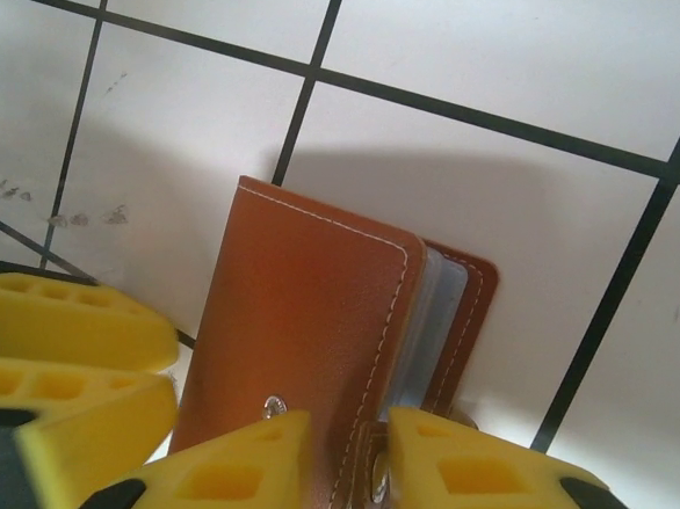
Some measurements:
Range to pixel (427,401)?
Answer: 120 millimetres
Range to pixel (600,365)?
Answer: 111 millimetres
Range to pixel (434,493)?
Answer: 60 millimetres
Range to pixel (665,444)?
Answer: 106 millimetres
Range to pixel (0,126)?
Answer: 206 millimetres
Range to pixel (93,55)?
Answer: 180 millimetres
What distance separates pixel (434,493) from pixel (93,55)?
Answer: 197 millimetres
